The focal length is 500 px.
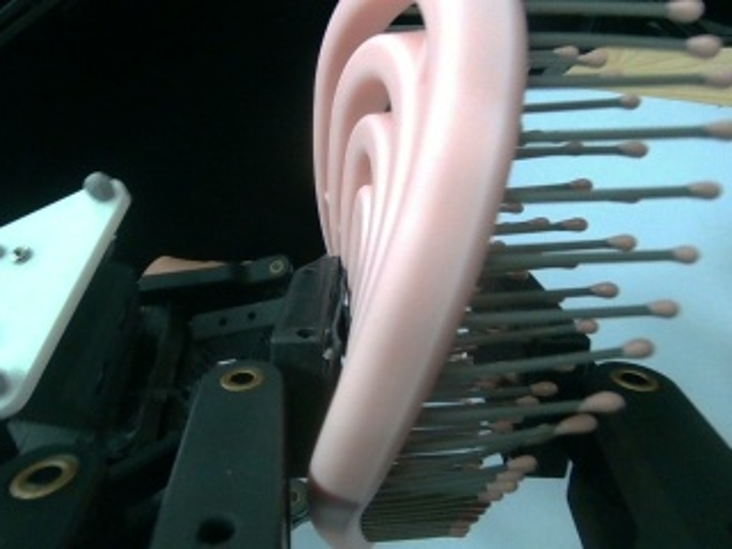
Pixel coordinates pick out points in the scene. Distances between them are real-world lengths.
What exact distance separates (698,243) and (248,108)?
93.1 centimetres

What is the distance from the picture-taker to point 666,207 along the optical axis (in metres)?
0.341

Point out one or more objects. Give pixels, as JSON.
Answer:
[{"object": "bristles", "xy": [609, 243]}]

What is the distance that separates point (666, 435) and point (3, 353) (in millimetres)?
138

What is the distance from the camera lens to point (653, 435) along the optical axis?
61 mm

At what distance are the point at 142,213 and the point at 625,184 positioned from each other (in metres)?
0.940

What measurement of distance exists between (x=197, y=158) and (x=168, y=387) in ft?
3.175

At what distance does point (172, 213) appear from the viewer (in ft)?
3.490

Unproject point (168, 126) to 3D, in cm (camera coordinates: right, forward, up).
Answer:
(-39.8, 99.1, 29.7)

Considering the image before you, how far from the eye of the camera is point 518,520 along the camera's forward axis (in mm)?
259

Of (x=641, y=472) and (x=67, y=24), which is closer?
(x=641, y=472)

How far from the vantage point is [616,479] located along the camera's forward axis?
6.0cm

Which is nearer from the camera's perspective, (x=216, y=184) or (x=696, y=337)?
(x=696, y=337)

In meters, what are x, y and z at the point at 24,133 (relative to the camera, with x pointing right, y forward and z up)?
(-0.613, 0.875, 0.253)

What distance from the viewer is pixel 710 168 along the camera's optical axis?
344 millimetres

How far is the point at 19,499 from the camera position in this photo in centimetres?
5.2

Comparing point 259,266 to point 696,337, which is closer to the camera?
point 259,266

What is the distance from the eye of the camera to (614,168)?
1.277 feet
